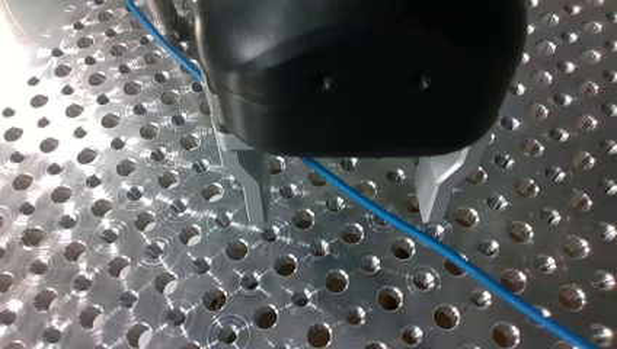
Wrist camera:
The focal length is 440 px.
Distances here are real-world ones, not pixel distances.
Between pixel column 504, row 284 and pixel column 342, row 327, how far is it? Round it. Around 6 centimetres, point to point.
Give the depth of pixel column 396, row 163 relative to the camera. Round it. About 18 centimetres.
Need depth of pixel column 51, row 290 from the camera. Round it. Looks like 17 centimetres.
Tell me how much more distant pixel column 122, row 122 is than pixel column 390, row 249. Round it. Roughly 3 centimetres farther from the camera.
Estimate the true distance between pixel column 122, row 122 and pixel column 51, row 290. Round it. Close to 8 centimetres.
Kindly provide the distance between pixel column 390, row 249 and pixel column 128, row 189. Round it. Around 11 centimetres, point to point.
